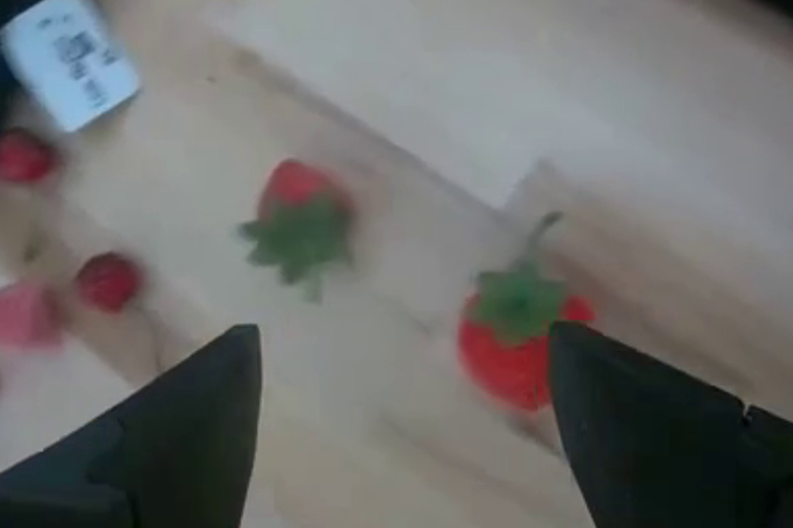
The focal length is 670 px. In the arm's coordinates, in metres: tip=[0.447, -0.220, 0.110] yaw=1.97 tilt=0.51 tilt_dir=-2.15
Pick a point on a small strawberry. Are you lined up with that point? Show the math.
Small strawberry: at (295, 215)
Where the gripper would land: (468, 314)
Error right in the image ≈ -0.053 m
Error up in the image ≈ 0.029 m
Image right, in the arm's axes = (cos(yaw), sin(yaw)) = (cos(1.97), sin(1.97)) = (-0.389, 0.921)
Image up, in the arm's axes = (-sin(yaw), cos(yaw)) = (-0.921, -0.389)
Move = error right × image right + error up × image up = -0.053 × (-0.389, 0.921) + 0.029 × (-0.921, -0.389) = (-0.006, -0.060) m
Target = tip + move = (0.447, -0.220) + (-0.006, -0.060) = (0.441, -0.280) m
Distance to move = √((-0.006)² + (-0.060)²) = 0.060 m
Lined up (within 0.02 m)? 0.060 ≥ 0.02, so no
